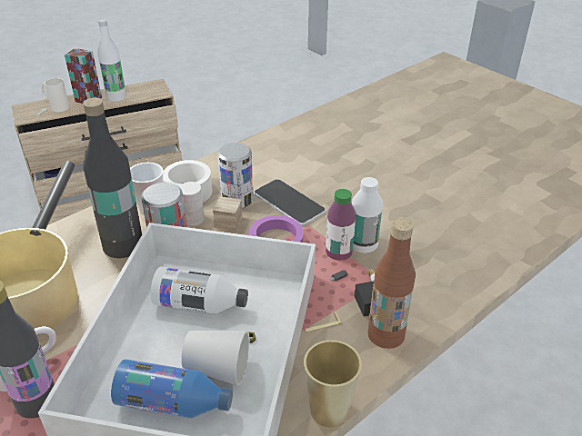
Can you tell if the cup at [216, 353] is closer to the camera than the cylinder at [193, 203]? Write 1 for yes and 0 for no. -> 1
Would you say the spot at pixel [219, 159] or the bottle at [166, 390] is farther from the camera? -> The spot at pixel [219, 159].
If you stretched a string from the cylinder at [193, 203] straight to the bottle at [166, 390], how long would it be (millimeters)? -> 430mm.
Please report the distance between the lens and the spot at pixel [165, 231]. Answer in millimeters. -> 1126mm.
